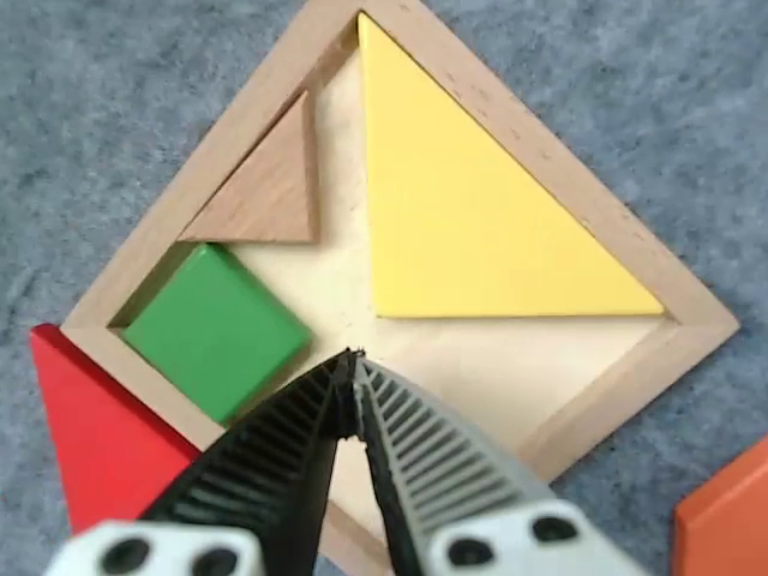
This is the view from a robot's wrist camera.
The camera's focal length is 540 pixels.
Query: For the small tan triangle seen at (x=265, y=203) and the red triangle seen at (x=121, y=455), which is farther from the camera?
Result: the red triangle
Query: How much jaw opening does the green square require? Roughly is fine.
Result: 4 cm
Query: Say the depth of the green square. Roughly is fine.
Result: 14 cm
